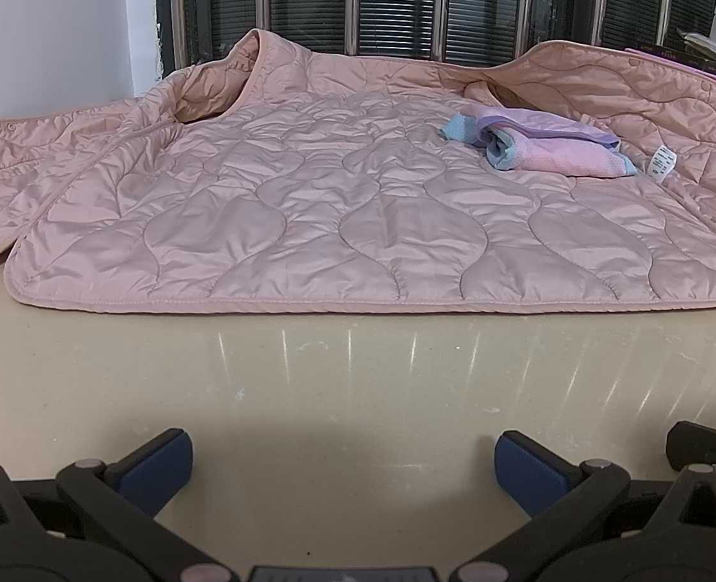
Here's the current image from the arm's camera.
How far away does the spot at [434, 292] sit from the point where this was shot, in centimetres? From the lens, the spot at [434, 292] is about 22.6 cm away.
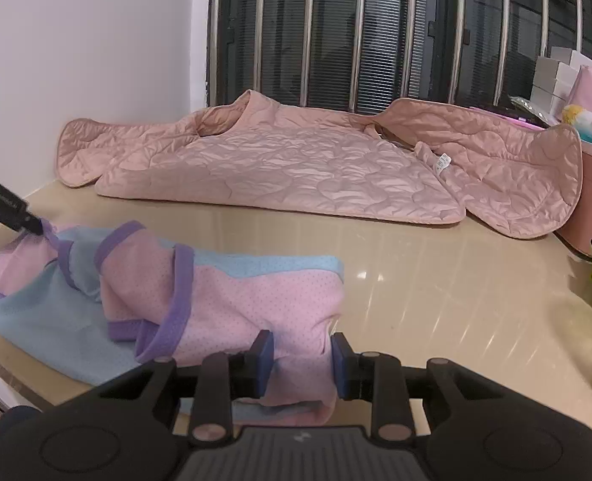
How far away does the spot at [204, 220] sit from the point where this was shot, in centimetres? From the lens, the spot at [204, 220] is about 31.6 cm away.
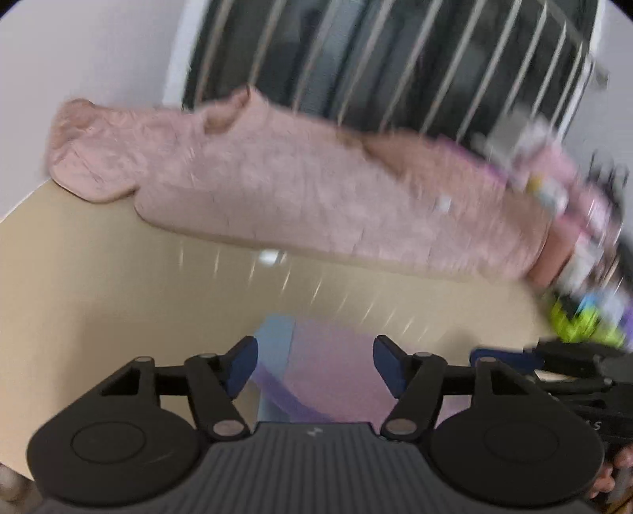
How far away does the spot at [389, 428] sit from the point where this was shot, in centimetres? From the lens, the spot at [389, 428] is about 6.1 cm away.
